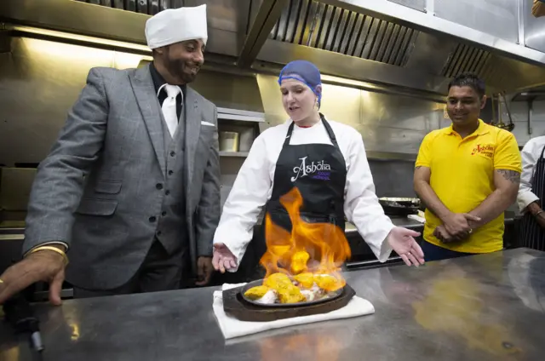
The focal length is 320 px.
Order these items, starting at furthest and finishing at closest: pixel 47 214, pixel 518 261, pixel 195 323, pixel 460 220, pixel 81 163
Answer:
pixel 460 220 > pixel 518 261 > pixel 81 163 > pixel 47 214 > pixel 195 323

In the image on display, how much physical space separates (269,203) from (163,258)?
564mm

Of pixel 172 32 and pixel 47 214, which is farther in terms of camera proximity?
pixel 172 32

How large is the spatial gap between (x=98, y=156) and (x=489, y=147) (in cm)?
217

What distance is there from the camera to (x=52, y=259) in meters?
0.93

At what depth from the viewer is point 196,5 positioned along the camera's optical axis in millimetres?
2357

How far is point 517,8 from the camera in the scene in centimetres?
311

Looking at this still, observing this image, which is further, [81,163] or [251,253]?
[251,253]

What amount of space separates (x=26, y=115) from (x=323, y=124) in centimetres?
220

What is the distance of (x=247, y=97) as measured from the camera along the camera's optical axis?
116 inches

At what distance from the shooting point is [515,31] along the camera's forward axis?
121 inches

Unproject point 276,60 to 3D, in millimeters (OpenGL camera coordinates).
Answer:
(34, 1074, -2848)

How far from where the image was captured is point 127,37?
7.88 feet

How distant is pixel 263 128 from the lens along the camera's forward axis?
10.00 feet

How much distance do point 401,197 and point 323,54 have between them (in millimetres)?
1881

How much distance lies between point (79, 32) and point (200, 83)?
956 mm

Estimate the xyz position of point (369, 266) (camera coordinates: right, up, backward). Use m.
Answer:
(0.77, -0.69, -2.52)

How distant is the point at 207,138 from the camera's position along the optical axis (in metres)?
1.58

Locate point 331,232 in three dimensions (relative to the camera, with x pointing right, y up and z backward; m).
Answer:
(0.29, -0.25, -1.55)

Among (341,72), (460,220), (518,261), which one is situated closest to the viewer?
(518,261)

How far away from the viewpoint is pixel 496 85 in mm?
3750

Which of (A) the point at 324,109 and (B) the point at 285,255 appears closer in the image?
(B) the point at 285,255

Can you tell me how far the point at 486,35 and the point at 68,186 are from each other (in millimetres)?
3364
